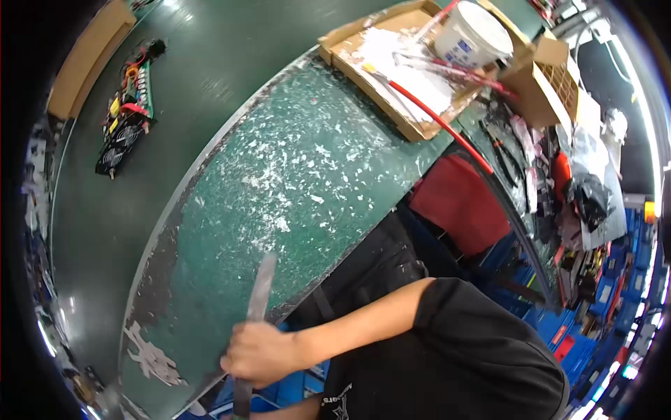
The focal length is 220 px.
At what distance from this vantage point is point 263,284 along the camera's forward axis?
27.0 centimetres

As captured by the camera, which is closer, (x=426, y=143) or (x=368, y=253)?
(x=426, y=143)

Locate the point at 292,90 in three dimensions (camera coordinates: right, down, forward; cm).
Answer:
(-9.1, -19.8, 28.7)

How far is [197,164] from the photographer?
0.910ft

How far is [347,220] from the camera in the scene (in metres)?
0.314

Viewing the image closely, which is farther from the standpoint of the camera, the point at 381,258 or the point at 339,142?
the point at 381,258

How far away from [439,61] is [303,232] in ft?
1.246

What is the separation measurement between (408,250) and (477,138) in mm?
316

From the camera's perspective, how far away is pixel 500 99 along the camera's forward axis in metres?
0.317

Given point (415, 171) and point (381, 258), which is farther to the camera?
point (381, 258)

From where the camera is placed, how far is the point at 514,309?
59.7 centimetres

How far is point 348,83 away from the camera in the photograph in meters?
0.298

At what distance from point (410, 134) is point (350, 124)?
96 millimetres

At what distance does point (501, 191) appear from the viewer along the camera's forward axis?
1.172 ft

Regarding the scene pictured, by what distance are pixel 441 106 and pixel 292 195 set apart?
293 millimetres

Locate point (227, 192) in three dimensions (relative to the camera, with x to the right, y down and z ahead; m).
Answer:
(-0.187, -0.037, 0.288)

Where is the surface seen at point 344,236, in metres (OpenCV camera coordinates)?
(-0.009, 0.028, 0.316)

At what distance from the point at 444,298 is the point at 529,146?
1.248 feet

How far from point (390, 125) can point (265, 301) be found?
0.317 meters

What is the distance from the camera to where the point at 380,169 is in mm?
316

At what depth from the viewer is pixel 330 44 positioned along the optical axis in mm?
279
